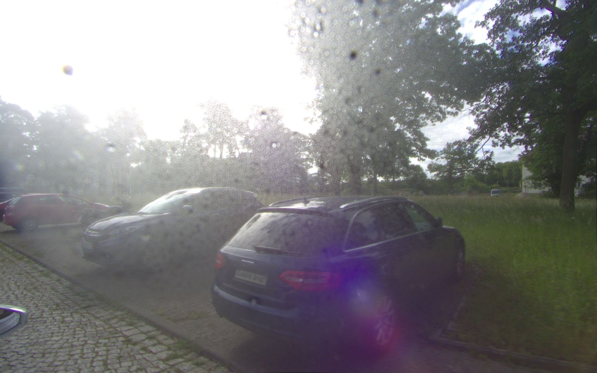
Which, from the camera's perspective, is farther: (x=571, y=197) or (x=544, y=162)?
(x=544, y=162)

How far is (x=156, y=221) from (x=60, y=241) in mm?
5787

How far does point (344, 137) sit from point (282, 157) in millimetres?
37968

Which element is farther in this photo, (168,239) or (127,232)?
(168,239)

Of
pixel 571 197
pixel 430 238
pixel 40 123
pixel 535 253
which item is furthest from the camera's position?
pixel 40 123

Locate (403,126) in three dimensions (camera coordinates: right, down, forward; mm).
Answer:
(9627, -5839, 28085)

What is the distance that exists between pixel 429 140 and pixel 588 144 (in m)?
22.9

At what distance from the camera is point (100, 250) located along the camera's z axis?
5.40 meters

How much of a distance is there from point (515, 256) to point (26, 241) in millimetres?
12958

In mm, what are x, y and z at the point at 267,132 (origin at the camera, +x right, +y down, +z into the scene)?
(-6225, -11496, 60833)

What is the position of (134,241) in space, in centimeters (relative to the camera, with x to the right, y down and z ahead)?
(-297, 85, 554)

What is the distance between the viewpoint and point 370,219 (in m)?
3.31

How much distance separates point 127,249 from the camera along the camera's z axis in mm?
5416

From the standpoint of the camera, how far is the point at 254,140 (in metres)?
63.0

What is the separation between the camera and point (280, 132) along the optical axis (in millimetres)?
58504

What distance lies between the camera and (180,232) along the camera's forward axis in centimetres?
621

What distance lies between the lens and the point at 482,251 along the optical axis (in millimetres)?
5886

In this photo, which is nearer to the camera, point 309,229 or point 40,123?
point 309,229

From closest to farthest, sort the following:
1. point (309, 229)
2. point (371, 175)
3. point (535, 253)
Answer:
point (309, 229) → point (535, 253) → point (371, 175)

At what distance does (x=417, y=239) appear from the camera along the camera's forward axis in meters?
3.59

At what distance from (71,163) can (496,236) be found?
7126cm

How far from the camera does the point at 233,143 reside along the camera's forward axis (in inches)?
2590

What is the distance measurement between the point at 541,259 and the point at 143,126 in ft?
211
